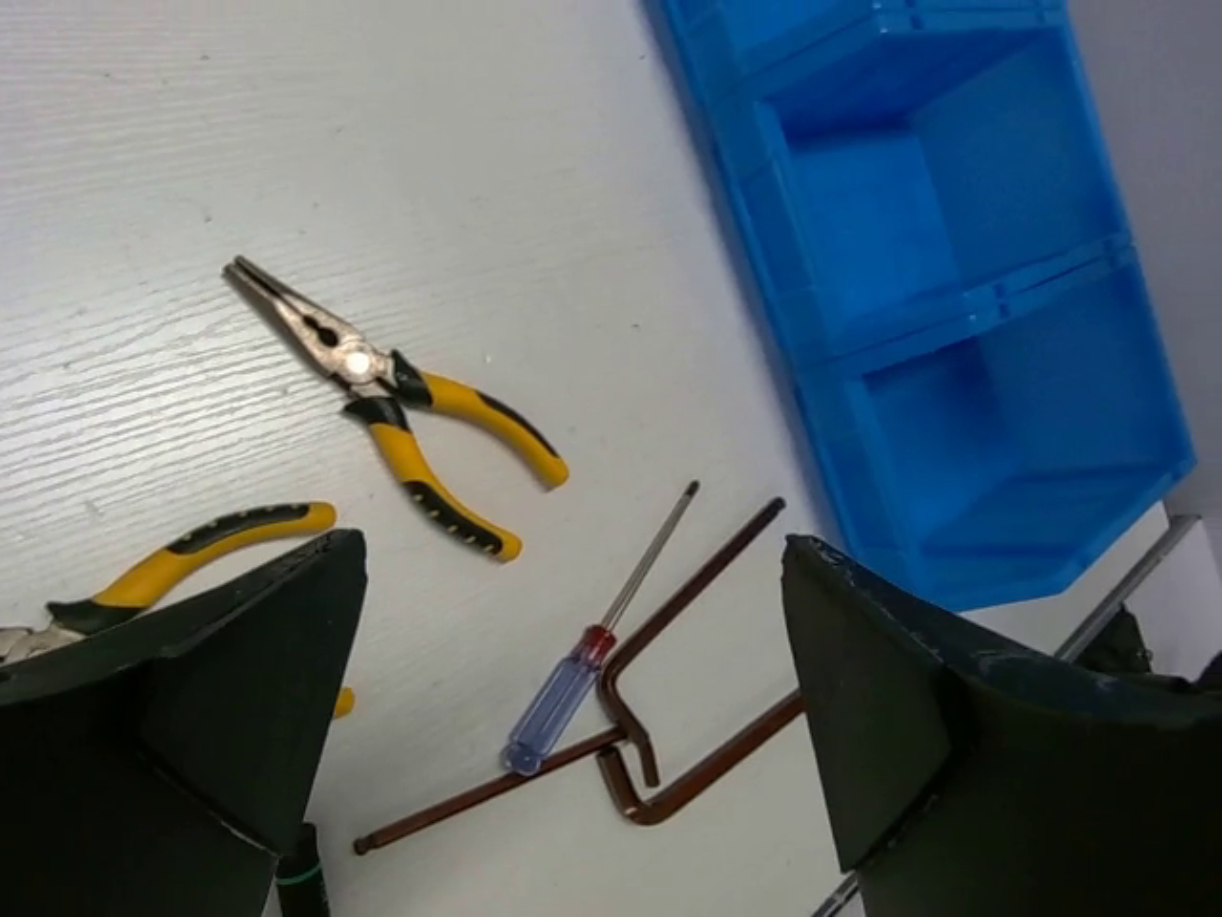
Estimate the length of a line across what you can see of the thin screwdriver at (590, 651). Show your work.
Real size ≈ 16.0 cm
Opposite edges: (511, 771), (690, 502)
Size in the image = sqrt((690 - 511)^2 + (771 - 502)^2) = 323 px
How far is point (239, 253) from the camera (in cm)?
29.6
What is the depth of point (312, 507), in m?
0.289
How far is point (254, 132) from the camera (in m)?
0.304
